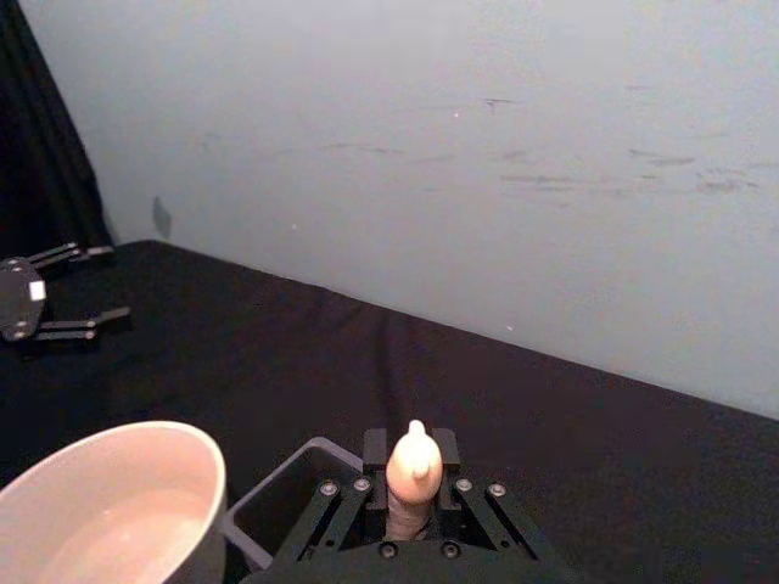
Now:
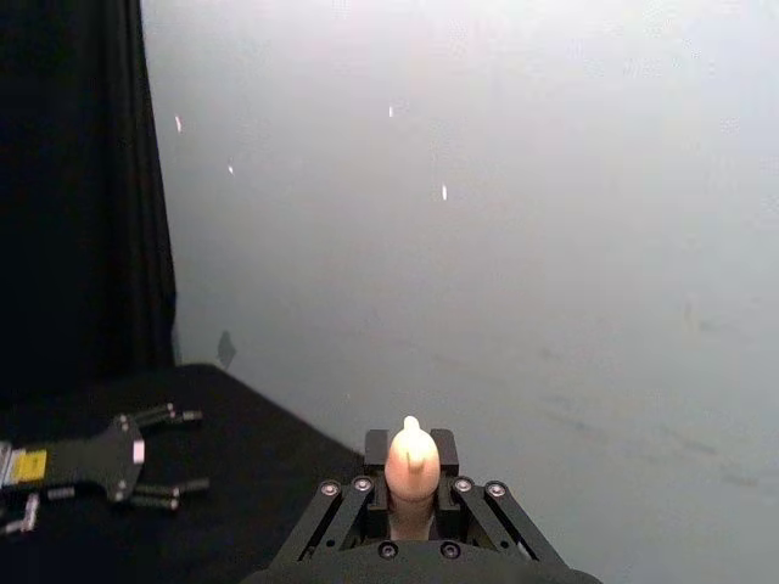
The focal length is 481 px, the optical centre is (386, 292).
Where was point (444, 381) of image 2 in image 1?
[388, 174]
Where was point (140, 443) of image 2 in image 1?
[38, 282]
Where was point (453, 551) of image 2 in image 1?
on the gripper
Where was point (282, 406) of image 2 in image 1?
[233, 262]
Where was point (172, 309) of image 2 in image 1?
[95, 193]
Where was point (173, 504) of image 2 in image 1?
[88, 334]
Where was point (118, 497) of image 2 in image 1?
[18, 335]
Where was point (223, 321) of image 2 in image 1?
[150, 188]
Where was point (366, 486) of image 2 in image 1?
on the gripper
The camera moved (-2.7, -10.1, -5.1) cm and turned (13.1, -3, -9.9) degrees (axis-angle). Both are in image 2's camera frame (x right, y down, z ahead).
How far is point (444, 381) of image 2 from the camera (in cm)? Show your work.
Same point in image 1: (388, 174)
Lens distortion: small
Without the rotation = (388, 174) rotated by (-13.1, 3, 9.9) degrees = (423, 290)
Shift in y = 290 - 381 = -91 px
Pixels from centre = 290 - 292 = -2 px
Depth = (focal length * move down - pixels from centre * move ahead) / shift = (481 * (-10.1) - (-2) * (-5.1)) / (-91) = (-4858.1 - 10.2) / (-91) = -4868.3 / (-91) = 53.5 cm
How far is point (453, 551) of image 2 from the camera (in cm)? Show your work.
Same point in image 1: it moves with the camera, so can't triangulate
Estimated depth ~ 9.8 cm
